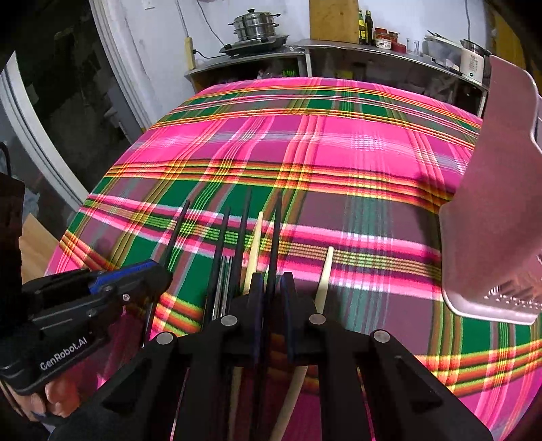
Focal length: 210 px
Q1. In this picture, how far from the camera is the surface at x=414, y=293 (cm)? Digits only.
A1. 10.4

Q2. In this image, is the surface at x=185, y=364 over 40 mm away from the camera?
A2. Yep.

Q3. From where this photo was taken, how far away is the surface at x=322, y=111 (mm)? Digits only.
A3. 248

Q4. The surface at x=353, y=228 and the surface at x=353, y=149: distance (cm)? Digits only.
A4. 9.7

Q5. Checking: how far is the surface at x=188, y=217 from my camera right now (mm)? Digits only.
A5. 175

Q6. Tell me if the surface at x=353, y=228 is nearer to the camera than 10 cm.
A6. Nope.

